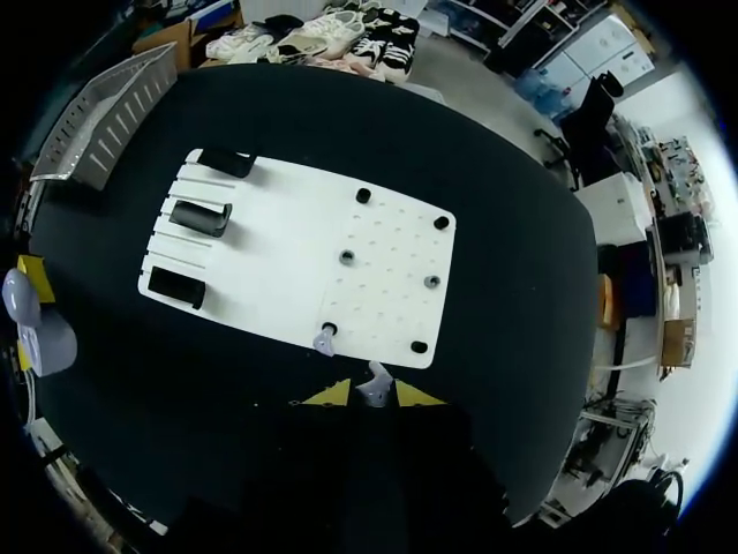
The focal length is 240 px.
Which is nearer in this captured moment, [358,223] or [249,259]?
[249,259]

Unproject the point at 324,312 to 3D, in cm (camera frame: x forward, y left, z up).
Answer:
(19.9, 4.1, -1.9)

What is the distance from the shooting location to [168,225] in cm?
16.7

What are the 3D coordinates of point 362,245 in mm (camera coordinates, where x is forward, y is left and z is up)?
(211, 10, 39)

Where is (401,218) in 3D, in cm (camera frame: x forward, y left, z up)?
(22.3, -2.6, 6.7)

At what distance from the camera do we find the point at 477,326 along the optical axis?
24.3 cm

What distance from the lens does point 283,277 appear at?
0.192 metres

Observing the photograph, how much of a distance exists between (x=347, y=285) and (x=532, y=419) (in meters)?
0.318

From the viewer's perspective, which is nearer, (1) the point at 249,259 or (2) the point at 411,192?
(1) the point at 249,259

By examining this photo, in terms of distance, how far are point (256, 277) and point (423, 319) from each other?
15.2cm

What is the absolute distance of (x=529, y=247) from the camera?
0.908 feet

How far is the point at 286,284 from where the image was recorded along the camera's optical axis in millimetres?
193

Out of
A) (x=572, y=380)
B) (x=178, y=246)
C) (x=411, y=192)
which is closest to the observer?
(x=178, y=246)

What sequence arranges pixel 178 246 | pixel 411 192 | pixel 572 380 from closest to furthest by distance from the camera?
pixel 178 246 → pixel 411 192 → pixel 572 380

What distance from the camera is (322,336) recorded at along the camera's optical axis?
0.168 m

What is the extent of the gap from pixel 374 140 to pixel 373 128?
1.9cm

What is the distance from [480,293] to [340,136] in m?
0.229

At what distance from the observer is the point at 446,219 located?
0.731 feet

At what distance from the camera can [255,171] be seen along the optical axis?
0.630 ft

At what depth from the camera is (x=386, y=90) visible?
24.9cm

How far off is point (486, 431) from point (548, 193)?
374mm

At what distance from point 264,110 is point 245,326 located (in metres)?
0.243

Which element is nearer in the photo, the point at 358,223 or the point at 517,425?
the point at 358,223
